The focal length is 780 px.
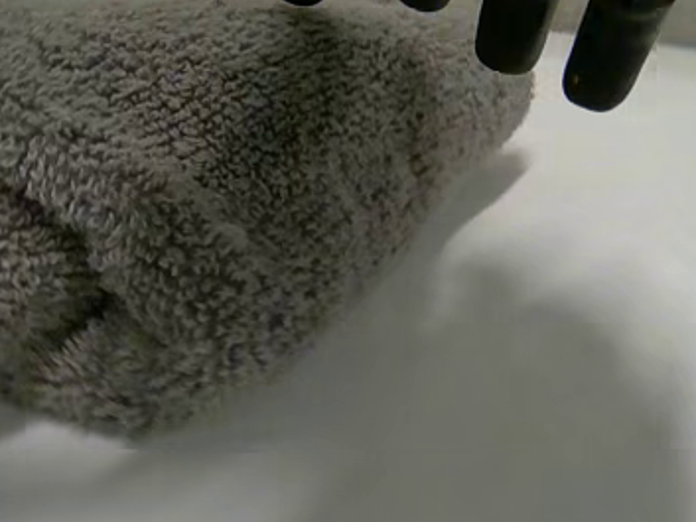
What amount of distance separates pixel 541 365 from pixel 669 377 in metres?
0.027

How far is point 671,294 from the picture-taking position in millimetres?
205

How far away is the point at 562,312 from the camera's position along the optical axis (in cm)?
19.1

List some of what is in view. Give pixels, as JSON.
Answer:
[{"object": "folded towel", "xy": [182, 195]}]

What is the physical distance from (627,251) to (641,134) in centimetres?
13.7

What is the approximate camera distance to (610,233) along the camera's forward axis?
9.41 inches

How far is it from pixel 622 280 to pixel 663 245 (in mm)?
34

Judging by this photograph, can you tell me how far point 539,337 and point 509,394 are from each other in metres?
0.025

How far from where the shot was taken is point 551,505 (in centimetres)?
12.9

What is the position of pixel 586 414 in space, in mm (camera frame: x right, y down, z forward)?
(46, 30, 154)

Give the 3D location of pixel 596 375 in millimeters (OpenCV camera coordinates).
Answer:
(51, 24, 167)

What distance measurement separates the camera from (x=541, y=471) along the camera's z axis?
13.7cm

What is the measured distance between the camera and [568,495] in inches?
5.18

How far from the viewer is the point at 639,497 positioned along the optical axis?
133 mm

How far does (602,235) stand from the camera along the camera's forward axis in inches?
9.32
